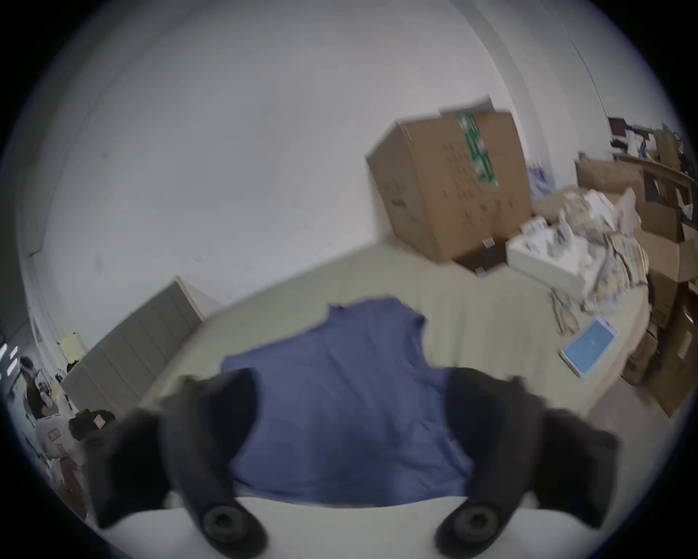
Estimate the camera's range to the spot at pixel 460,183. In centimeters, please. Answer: 58.2
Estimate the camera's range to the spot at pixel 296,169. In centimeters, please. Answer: 105.9
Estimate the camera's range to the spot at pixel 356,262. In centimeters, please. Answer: 104.7
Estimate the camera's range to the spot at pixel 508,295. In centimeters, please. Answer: 41.4
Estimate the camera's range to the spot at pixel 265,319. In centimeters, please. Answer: 84.5
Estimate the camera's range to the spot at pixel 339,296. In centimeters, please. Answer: 78.3
